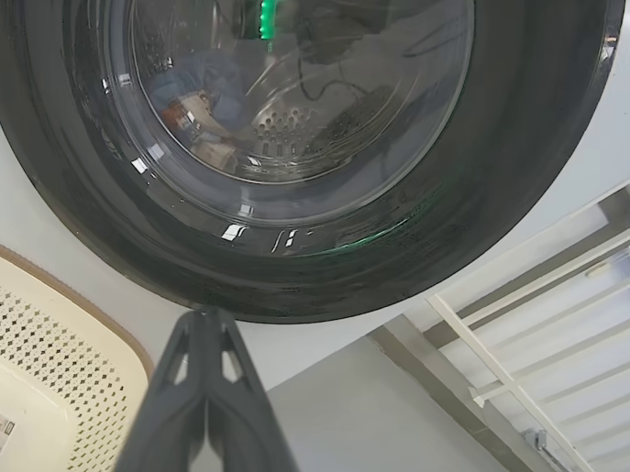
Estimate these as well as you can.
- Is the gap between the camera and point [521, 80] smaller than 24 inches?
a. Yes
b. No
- a.
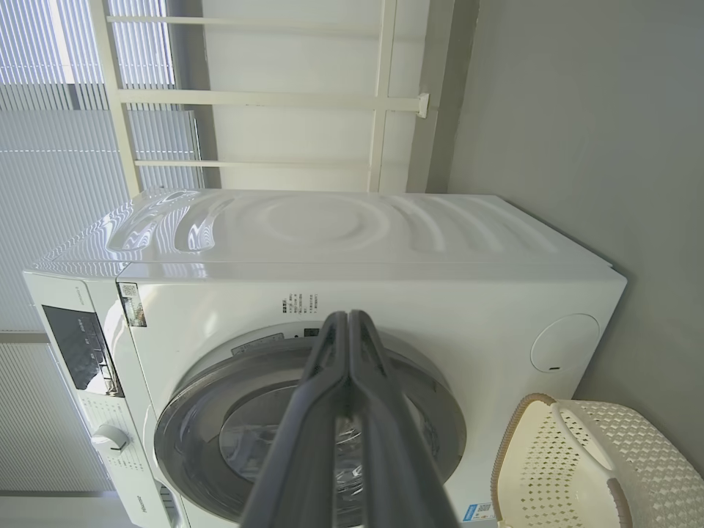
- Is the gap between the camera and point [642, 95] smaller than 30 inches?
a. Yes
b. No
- a.
